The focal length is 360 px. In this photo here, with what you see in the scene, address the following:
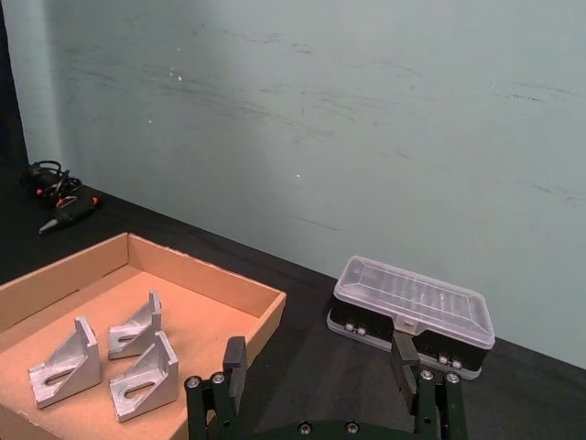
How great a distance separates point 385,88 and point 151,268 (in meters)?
0.488

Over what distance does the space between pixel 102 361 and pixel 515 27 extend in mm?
676

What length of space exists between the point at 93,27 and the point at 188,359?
0.899m

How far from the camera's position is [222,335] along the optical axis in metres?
0.340

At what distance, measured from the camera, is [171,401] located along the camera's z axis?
0.263 metres

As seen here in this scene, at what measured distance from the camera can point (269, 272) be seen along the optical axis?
0.461m

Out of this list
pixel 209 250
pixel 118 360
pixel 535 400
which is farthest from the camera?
pixel 209 250

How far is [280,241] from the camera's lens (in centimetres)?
82.0

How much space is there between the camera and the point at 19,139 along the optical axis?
0.888 m

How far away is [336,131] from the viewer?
2.271 ft

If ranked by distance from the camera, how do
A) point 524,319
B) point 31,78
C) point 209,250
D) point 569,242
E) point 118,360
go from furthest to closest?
point 31,78
point 524,319
point 569,242
point 209,250
point 118,360

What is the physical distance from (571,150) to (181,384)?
24.72 inches

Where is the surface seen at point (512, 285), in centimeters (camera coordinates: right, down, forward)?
(39.6, 11.7, 64.4)

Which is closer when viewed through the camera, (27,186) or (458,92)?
(27,186)

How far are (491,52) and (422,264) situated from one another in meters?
0.380

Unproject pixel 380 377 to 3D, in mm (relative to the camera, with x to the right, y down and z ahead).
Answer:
(81, 144, 329)

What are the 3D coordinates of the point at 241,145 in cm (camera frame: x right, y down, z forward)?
(-11.1, -16.5, 78.7)

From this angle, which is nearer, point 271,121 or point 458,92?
point 458,92

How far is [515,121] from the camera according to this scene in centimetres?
56.8

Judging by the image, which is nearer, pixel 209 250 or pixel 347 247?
pixel 209 250

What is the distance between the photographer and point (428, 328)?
34.0 centimetres

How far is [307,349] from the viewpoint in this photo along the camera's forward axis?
0.346 metres

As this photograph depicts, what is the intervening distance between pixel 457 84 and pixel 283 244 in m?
0.464
